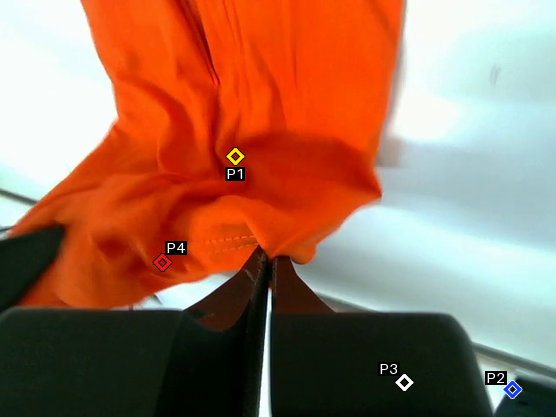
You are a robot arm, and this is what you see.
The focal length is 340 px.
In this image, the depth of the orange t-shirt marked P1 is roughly 20.2 centimetres.
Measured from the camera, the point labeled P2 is 25.6 centimetres away.
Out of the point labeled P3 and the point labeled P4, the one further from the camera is the point labeled P4.
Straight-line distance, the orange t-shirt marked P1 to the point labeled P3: 18.3 centimetres.
